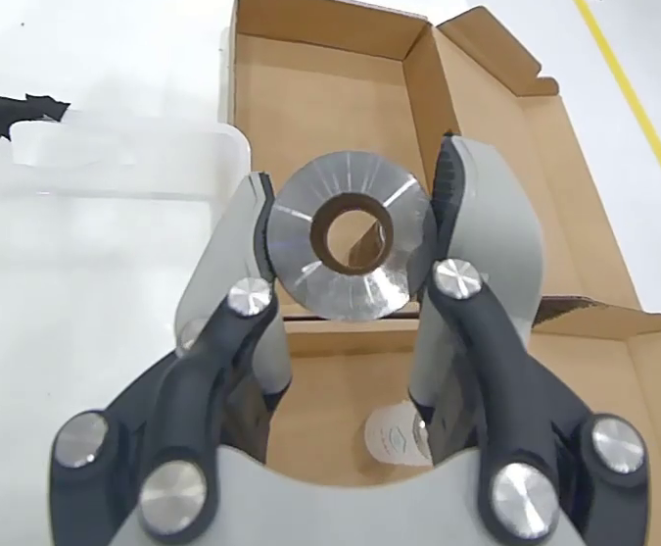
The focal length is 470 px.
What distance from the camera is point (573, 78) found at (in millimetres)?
1698

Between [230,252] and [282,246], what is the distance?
0.038 feet

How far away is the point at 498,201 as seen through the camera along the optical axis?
0.101m

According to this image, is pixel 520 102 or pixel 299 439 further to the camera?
pixel 520 102

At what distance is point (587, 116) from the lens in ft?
5.362

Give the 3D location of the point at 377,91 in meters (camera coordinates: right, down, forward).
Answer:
(0.049, -0.201, 0.500)

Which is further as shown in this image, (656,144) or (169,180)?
(656,144)

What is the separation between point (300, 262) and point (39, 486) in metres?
0.306

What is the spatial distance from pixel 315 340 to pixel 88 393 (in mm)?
156

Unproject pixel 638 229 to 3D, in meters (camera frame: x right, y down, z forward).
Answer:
(1.052, -0.130, 1.508)

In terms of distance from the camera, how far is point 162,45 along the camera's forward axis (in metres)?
0.445

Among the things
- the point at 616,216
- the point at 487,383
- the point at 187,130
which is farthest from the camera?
the point at 616,216

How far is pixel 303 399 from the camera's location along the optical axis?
38.3 centimetres

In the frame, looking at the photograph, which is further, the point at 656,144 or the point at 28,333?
the point at 656,144

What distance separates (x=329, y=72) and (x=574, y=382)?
1.273 feet

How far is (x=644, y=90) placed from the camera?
1884mm

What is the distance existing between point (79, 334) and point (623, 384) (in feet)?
1.596

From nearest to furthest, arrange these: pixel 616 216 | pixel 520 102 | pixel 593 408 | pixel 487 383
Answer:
pixel 487 383, pixel 593 408, pixel 520 102, pixel 616 216

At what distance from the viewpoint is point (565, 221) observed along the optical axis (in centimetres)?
55.1

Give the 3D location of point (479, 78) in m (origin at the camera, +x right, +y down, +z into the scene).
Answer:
(0.175, -0.229, 0.520)

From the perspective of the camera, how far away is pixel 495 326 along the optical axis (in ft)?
0.272

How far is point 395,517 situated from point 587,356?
43.9cm

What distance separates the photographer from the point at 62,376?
345 mm
